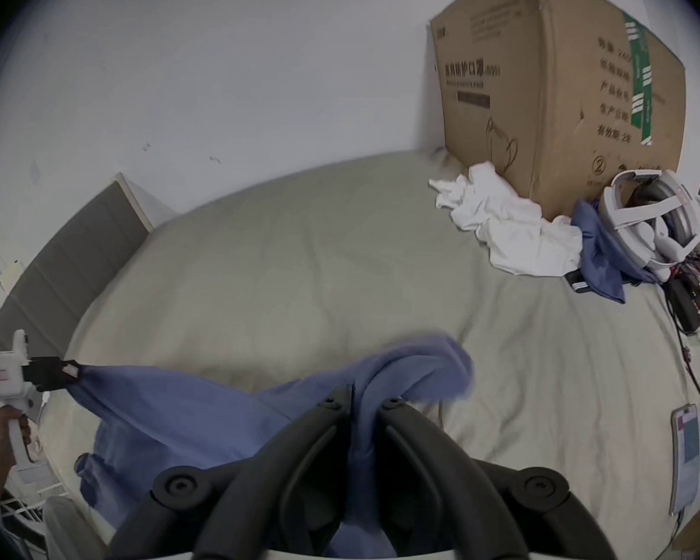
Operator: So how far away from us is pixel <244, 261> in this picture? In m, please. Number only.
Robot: 0.491
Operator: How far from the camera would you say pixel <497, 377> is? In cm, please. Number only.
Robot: 21.7
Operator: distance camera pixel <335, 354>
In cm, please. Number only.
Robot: 28.6
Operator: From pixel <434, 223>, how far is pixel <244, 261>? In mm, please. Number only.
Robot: 393
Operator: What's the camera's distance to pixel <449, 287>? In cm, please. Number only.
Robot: 31.9
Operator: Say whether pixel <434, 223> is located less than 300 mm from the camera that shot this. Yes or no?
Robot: No.
